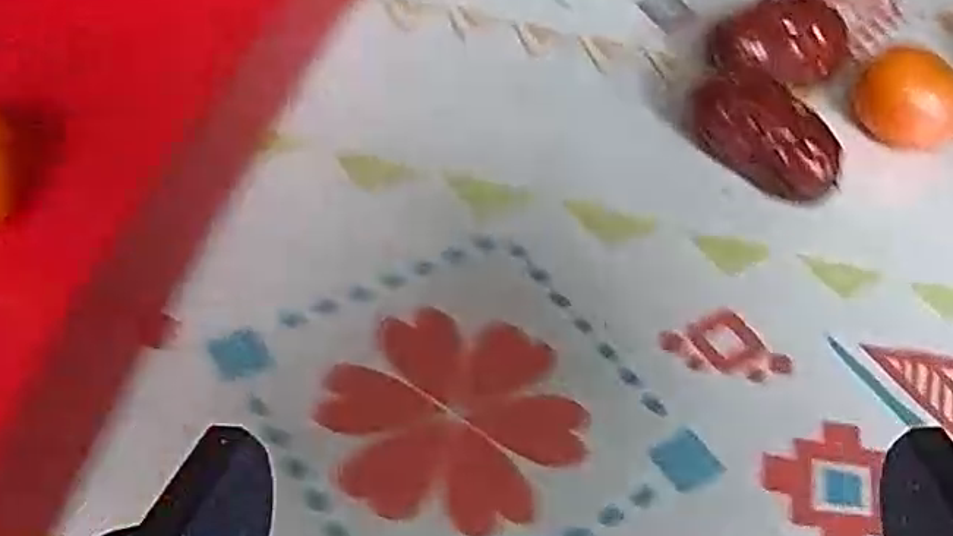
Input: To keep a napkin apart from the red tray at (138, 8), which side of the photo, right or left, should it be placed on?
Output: right
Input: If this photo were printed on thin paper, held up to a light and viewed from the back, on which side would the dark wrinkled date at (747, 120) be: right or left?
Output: left
